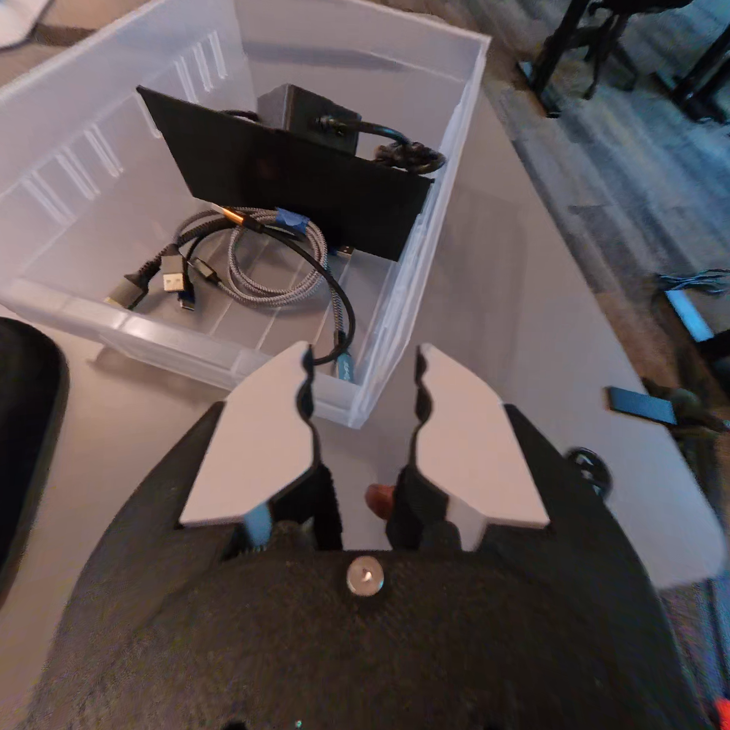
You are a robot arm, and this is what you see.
Q1. is pixel <709, 425> behind pixel <146, 689> depth-wise
(yes/no)
A1. Yes.

Q2. is pixel <243, 339> behind pixel <521, 465> depth-wise
(yes/no)
A2. Yes.

Q3. is pixel <12, 127> behind pixel <202, 140> depth-wise
(yes/no)
A3. No.

